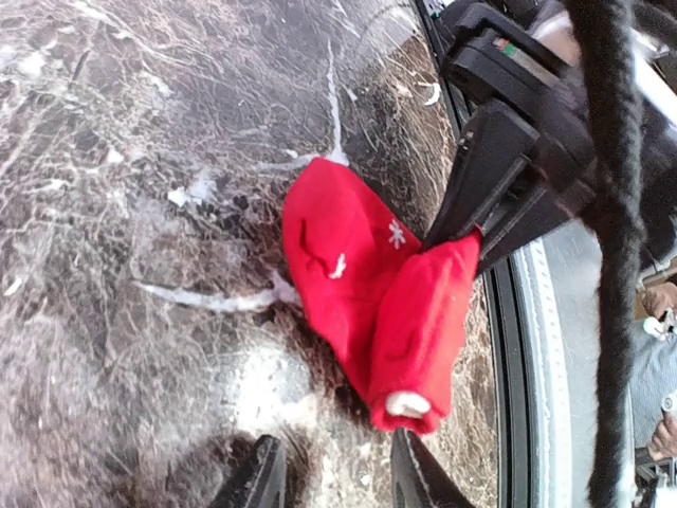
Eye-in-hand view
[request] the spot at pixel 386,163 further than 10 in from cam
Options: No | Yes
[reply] No
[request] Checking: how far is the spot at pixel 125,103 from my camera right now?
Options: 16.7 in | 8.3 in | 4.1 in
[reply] 4.1 in
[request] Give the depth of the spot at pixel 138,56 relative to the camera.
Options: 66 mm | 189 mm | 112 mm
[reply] 112 mm
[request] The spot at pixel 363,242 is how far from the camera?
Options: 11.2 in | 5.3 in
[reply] 5.3 in
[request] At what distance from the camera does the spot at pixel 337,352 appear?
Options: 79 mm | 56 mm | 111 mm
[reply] 111 mm
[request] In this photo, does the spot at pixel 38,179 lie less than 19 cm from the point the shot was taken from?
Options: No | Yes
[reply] Yes
